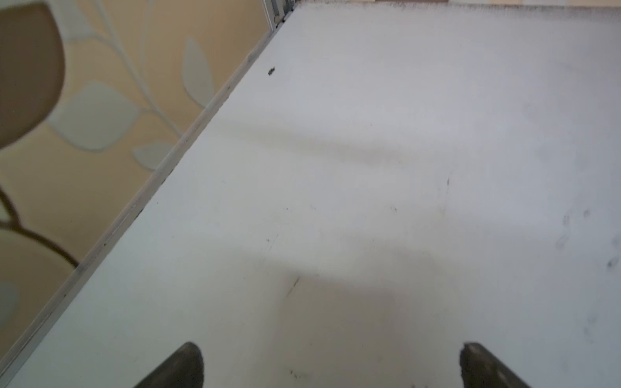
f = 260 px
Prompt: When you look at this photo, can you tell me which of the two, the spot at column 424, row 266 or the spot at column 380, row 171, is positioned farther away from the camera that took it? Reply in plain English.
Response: The spot at column 380, row 171.

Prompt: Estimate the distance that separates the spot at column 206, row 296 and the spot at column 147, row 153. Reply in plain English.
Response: Somewhere around 19.7cm.

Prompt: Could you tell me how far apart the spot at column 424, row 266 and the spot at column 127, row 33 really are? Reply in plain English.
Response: They're about 31.3cm apart.

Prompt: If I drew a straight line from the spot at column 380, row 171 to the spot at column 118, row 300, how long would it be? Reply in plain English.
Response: Best guess: 20.3cm.

